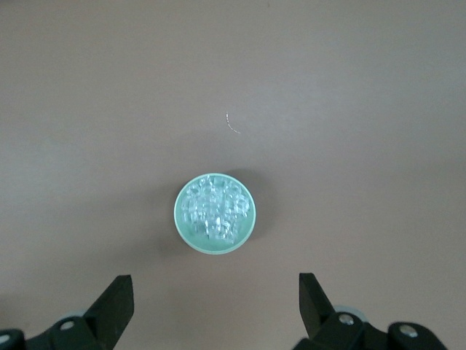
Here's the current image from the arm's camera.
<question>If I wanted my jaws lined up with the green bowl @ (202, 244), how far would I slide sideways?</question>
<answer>4.0 centimeters to the left</answer>
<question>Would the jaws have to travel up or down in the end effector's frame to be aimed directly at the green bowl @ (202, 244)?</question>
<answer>down</answer>
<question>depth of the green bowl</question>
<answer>47.8 centimeters</answer>
